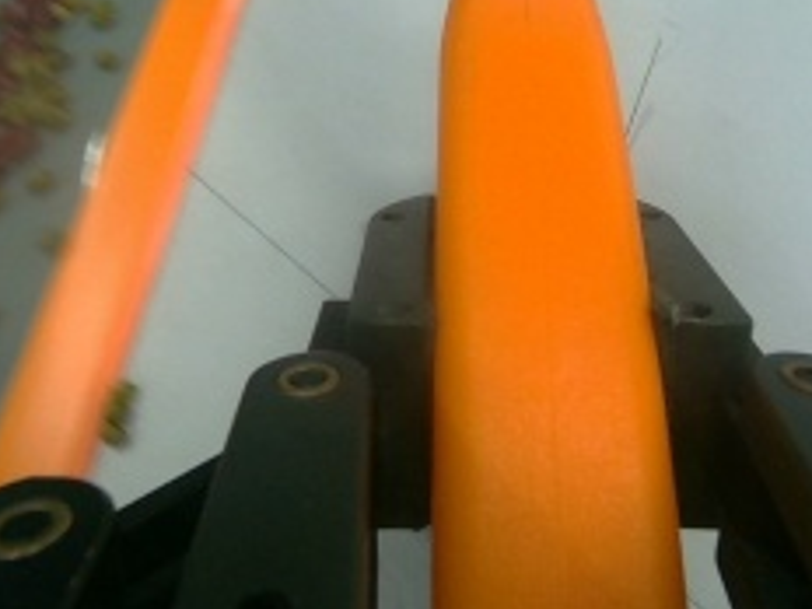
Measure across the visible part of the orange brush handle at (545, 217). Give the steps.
Actual size: about 2.2 cm
Edges: (439, 217), (635, 217)
Apparent size = 635 - 439 = 196 px
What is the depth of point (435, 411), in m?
0.08
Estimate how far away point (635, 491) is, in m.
0.07
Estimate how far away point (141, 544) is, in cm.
6.2
